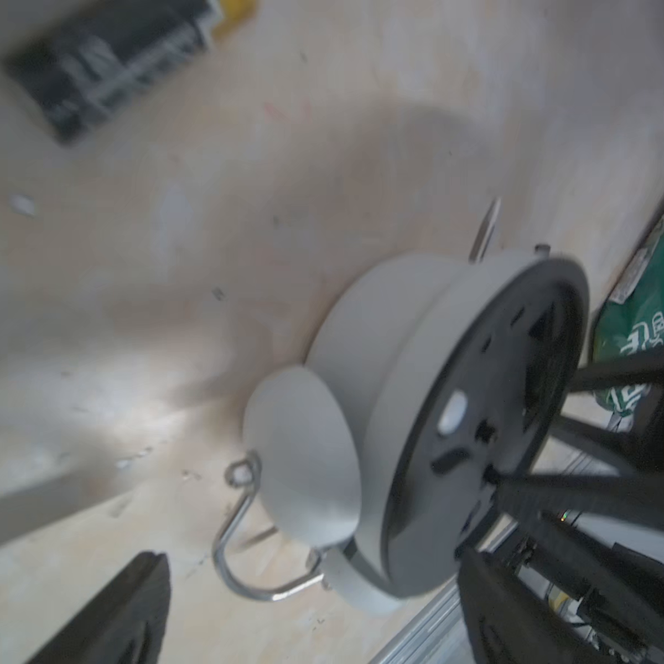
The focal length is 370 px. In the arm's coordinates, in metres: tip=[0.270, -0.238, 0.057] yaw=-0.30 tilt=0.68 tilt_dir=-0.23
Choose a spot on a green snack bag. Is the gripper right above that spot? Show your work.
Green snack bag: at (658, 296)
Where the gripper would land: (224, 467)
Error right in the picture ≈ 0.394 m
Error up in the picture ≈ -0.007 m (measured in the arm's xy plane; from this camera angle, the point appears above the landing spot)
Picture right, in the arm's axes = (cos(yaw), sin(yaw)) = (cos(-0.30), sin(-0.30)) = (0.955, -0.296)
Picture up, in the arm's axes = (-sin(yaw), cos(yaw)) = (0.296, 0.955)
Move = error right × picture right + error up × picture up = 0.394 × (0.955, -0.296) + (-0.007) × (0.296, 0.955) = (0.374, -0.123) m
Goal = tip + move = (0.270, -0.238) + (0.374, -0.123) = (0.644, -0.361) m
Length of the move = √(0.374² + (-0.123)²) = 0.394 m
Lined up (within 0.02 m)? 0.394 ≥ 0.02, so no
